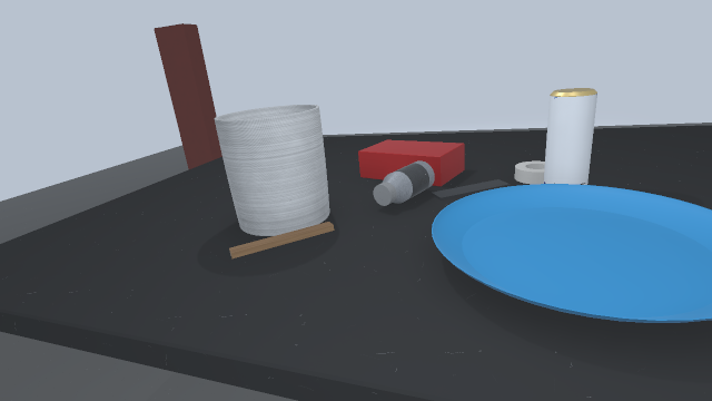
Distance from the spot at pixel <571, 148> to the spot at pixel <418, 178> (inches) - 8 inches
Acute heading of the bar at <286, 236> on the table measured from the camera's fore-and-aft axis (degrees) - 66°
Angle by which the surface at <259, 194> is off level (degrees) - 88°
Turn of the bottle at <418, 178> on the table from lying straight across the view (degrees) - 50°
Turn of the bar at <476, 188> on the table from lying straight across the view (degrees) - 17°
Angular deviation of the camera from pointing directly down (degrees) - 70°
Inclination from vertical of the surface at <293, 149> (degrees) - 1°
